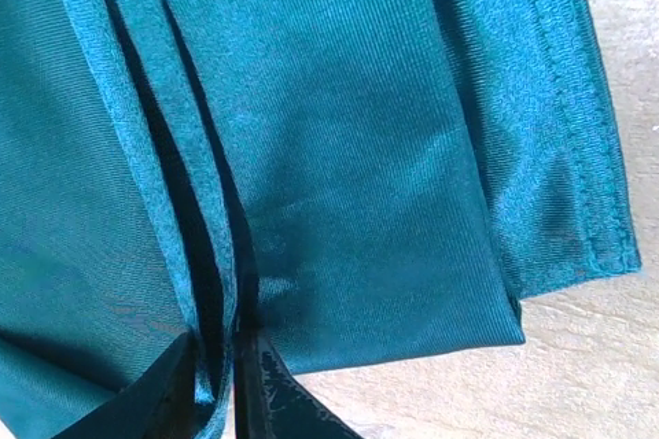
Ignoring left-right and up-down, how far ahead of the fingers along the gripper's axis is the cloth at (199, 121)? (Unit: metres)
0.019
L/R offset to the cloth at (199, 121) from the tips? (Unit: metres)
0.003 to the left
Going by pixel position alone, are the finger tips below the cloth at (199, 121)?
yes
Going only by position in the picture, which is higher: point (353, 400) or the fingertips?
the fingertips
